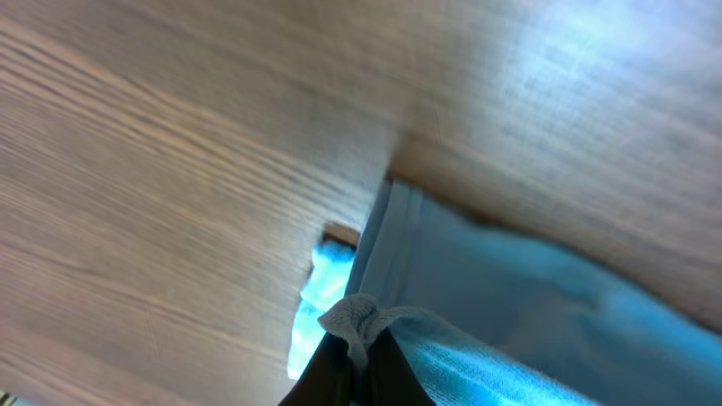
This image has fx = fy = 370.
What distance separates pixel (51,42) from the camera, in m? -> 0.19
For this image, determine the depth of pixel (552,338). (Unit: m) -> 0.18
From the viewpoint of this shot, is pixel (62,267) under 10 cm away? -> No.
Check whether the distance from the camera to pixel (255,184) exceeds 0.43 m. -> No.
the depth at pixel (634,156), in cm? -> 17
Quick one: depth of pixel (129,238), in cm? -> 25
